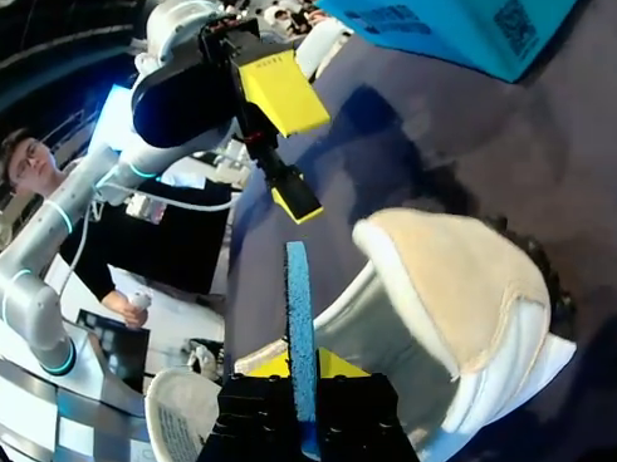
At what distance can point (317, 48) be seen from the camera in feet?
3.966

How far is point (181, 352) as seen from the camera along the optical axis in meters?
2.012

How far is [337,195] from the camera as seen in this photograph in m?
0.334

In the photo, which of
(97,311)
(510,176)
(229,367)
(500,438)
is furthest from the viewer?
(97,311)

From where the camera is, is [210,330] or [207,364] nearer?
[207,364]

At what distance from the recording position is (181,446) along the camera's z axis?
0.075 metres

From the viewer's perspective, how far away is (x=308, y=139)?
0.508m

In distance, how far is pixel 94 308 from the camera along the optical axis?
1.973m

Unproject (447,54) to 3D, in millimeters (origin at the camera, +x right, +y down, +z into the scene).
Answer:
(146, -192, 206)

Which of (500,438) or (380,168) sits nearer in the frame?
(500,438)

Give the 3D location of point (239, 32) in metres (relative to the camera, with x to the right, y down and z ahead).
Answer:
(-0.044, -0.131, 0.133)

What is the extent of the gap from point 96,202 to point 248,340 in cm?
72.3

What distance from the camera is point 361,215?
0.277 m

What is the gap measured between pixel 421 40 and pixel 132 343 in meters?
2.949

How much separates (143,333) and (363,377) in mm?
2871

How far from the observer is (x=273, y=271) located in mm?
425

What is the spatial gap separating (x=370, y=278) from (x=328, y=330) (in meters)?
0.036

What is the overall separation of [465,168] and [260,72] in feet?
0.536

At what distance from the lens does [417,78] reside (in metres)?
0.265

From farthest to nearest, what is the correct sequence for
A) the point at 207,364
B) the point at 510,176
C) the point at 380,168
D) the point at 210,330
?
the point at 210,330, the point at 207,364, the point at 380,168, the point at 510,176

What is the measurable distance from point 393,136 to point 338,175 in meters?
0.100

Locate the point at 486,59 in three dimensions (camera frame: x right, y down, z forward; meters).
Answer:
(0.148, -0.149, 0.150)

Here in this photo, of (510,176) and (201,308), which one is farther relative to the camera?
(201,308)
